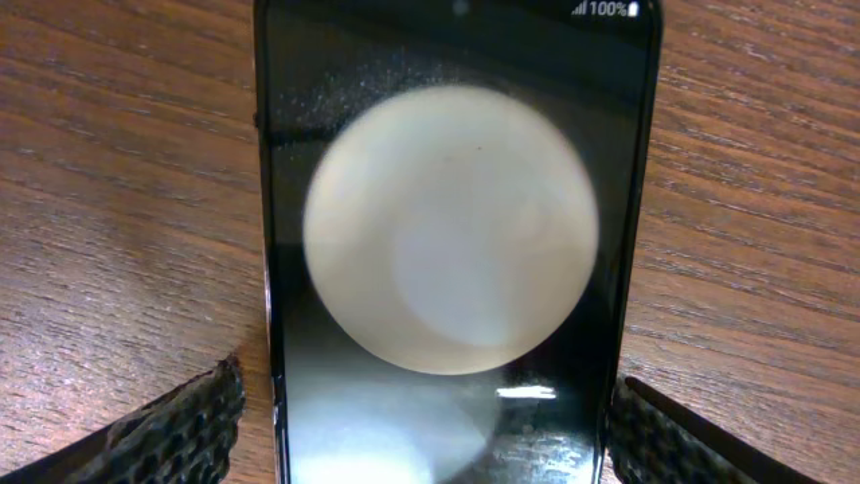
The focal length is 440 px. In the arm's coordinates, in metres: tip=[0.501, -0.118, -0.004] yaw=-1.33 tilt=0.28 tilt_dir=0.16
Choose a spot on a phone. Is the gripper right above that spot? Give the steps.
Phone: at (452, 118)
Where the gripper would land: (425, 396)
Error right in the picture ≈ 0.004 m
Error up in the picture ≈ 0.059 m
Picture right, in the arm's axes = (cos(yaw), sin(yaw)) = (cos(-1.33), sin(-1.33)) = (0.238, -0.971)
Picture up, in the arm's axes = (-sin(yaw), cos(yaw)) = (0.971, 0.238)
Move = error right · picture right + error up · picture up = 0.004 · (0.238, -0.971) + 0.059 · (0.971, 0.238) = (0.058, 0.010) m
Goal = tip + move = (0.501, -0.118) + (0.058, 0.010) = (0.559, -0.108) m
Length of the move = √(0.058² + 0.010²) = 0.059 m
Lined up (within 0.02 m)? 0.059 ≥ 0.02, so no
